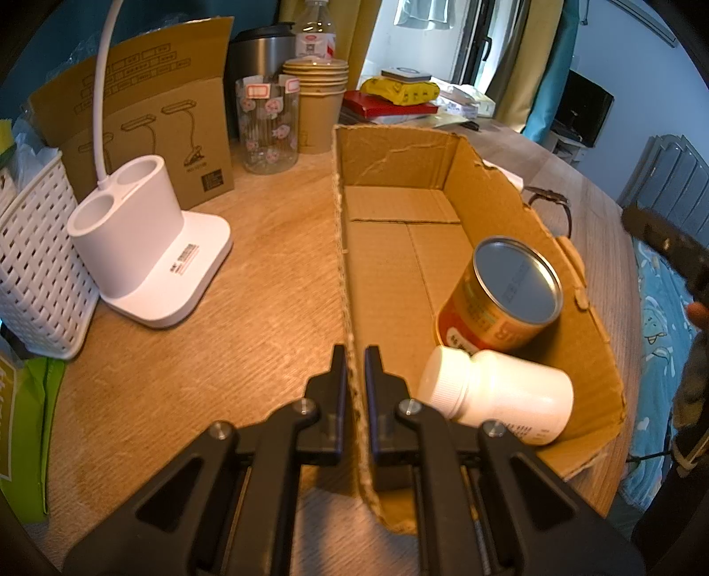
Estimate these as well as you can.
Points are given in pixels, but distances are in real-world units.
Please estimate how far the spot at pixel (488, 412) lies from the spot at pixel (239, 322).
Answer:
0.146 m
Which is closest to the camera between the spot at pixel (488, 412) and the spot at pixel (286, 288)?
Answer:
The spot at pixel (488, 412)
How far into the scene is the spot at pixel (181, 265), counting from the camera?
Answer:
0.163 m
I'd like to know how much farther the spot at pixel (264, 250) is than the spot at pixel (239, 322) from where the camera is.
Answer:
0.039 m
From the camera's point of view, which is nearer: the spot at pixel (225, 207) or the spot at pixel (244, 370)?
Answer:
The spot at pixel (244, 370)
